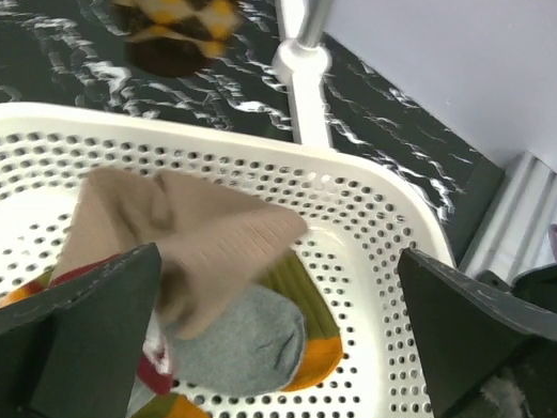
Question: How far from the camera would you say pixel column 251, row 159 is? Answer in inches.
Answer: I'd estimate 12.3 inches.

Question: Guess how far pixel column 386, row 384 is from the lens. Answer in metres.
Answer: About 0.321 metres from the camera.

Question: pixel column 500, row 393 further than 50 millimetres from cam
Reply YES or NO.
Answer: YES

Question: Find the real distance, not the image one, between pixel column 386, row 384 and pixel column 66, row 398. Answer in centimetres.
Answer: Around 28.0 centimetres, point to point.

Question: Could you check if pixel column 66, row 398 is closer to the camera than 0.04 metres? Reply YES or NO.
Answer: NO

